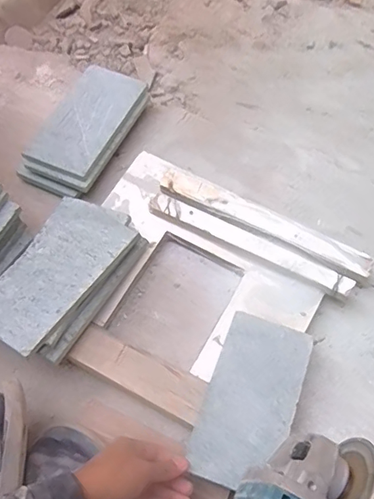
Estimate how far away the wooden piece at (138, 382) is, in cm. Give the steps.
Opposite edges: (76, 342), (200, 408)
Physical span ≈ 16.6 cm
Apparent span = √((200 − 76)² + (408 − 342)²) = 140 px
Focal length ≈ 480 px
Depth = focal length × physical span ÷ apparent span = 480 × 16.6 ÷ 140 = 56.9 cm
